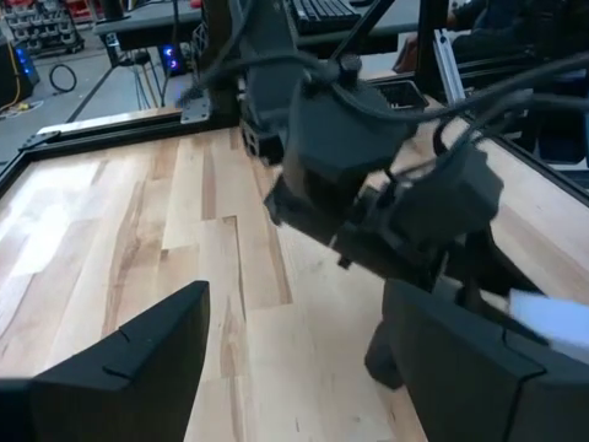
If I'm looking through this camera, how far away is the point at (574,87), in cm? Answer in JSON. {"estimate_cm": 80}
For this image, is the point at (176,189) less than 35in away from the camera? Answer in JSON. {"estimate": true}
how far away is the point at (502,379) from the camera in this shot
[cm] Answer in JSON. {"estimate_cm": 6}
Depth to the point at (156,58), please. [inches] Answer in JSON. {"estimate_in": 42}
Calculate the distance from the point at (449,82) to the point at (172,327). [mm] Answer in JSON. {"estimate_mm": 696}
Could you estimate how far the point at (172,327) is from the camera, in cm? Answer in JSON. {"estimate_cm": 7}
